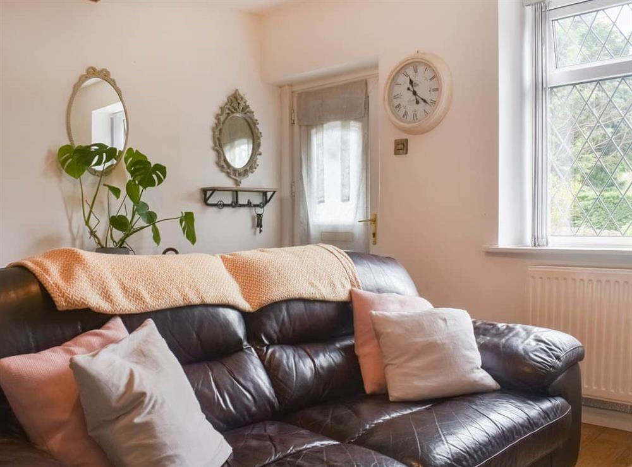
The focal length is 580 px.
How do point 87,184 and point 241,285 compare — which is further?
point 87,184

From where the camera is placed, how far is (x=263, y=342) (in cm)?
208

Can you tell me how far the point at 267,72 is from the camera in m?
4.30

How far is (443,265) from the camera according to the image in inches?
132

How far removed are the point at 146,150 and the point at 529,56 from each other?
2351mm

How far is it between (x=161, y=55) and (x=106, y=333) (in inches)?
102

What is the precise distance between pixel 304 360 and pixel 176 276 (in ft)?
1.83

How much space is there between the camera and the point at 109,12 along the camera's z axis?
3508 mm

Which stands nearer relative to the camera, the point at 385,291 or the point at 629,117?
the point at 385,291

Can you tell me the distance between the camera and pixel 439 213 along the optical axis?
335cm

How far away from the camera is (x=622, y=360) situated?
275 cm

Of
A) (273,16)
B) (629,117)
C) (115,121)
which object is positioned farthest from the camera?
(273,16)

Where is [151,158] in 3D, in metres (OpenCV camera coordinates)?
(-1.05, -0.48, 3.72)

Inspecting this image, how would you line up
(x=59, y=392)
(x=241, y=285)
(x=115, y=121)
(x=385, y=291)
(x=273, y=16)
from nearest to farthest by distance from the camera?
(x=59, y=392) < (x=241, y=285) < (x=385, y=291) < (x=115, y=121) < (x=273, y=16)

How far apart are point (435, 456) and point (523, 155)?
2.11m

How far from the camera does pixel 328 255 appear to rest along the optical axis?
2.46 meters

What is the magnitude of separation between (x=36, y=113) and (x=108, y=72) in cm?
51

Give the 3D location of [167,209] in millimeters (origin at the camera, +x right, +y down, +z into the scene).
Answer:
(-968, -156, 3795)

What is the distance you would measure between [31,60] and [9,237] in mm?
967

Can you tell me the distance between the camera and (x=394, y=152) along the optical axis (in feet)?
11.6

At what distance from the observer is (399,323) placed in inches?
85.0

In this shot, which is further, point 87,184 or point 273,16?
point 273,16

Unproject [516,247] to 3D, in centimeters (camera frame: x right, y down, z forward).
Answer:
(105, 7, 306)
